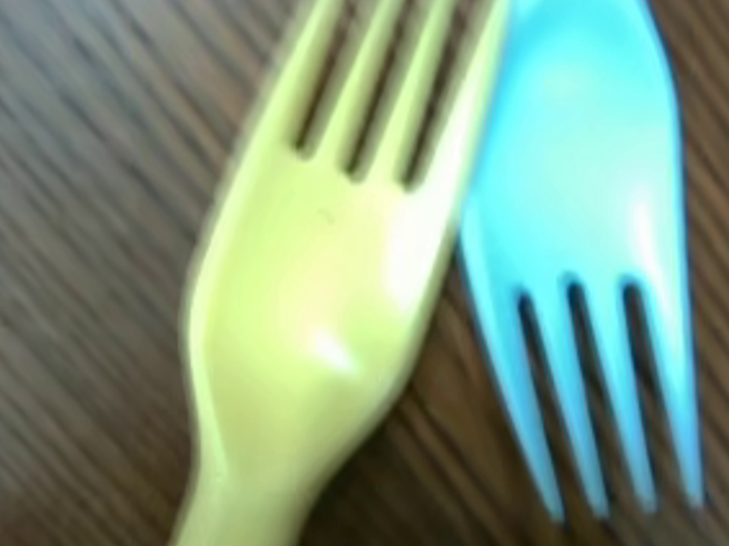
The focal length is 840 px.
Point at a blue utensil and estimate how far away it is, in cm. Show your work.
Pixel: (573, 217)
Opposite edges: (475, 179), (681, 167)
Size in pixels = √((681 - 475)² + (179 - 167)²) = 206 px
Real size ≈ 2.3 cm
Distance from the camera = focal length × real size / size in pixels = 840 × 2.3 / 206 = 9.4 cm
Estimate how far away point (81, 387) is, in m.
0.097
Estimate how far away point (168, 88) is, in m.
0.095
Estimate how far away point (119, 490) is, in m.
0.098
